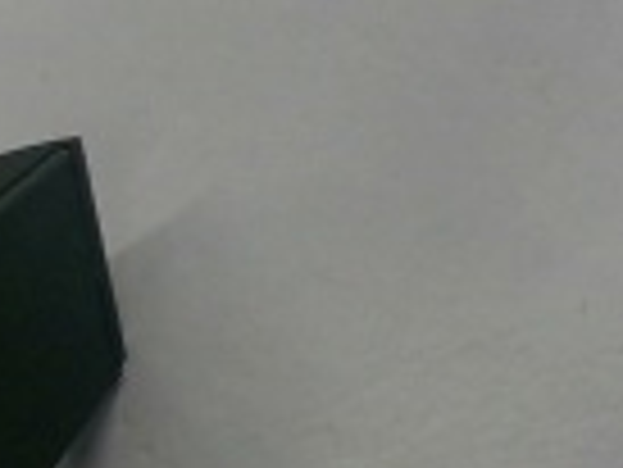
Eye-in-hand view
Which one is less deep in the scene, the surface at <38, 174> or the surface at <134, 270>? Answer in a sentence. Answer: That would be the surface at <38, 174>.
Distance from camera to the surface at <461, 429>: does it exceed 9 cm? Answer: yes
Where along the depth axis is the surface at <561, 283>, counting from the camera? Give it in cm. Roughly is fine. Tell me briefly. Answer: 13 cm, roughly.
Estimate the distance from the camera to the surface at <356, 152>. Give it in cm. Roughly is fine. Tell me briefly. Answer: About 14 cm.
Quick one: depth of the surface at <284, 6>? Give it in cm. Roughly is fine. Tell me briefly. Answer: Depth: 14 cm.
Depth reading at the surface at <175, 156>? Give it in cm. Roughly is fine. Tell me briefly. Answer: 14 cm or so.
